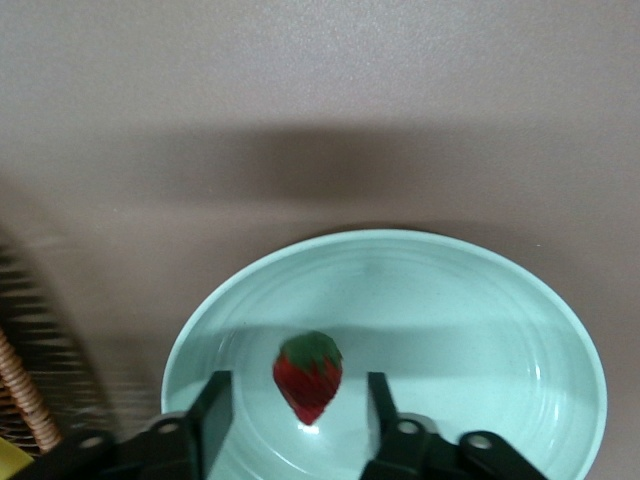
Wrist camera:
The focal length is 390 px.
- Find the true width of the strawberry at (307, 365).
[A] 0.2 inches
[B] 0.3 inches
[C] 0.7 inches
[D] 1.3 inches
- [D]
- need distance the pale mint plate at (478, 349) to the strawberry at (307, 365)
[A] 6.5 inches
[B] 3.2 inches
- [B]
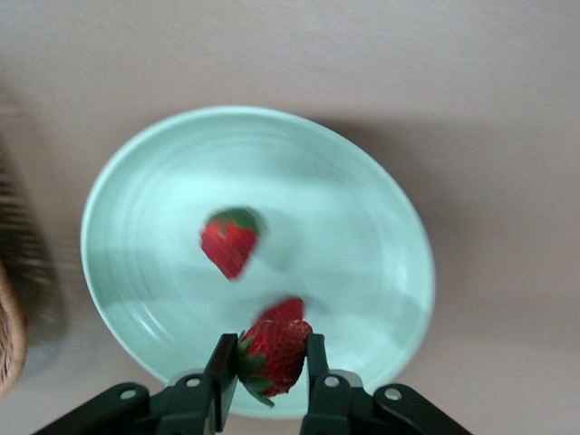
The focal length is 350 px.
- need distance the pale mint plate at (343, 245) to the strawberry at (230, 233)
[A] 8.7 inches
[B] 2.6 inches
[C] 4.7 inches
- [B]
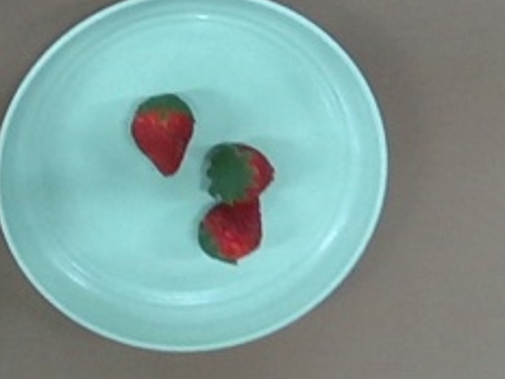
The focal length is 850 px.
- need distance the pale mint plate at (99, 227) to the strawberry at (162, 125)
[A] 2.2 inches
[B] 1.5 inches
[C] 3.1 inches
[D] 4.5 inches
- [C]
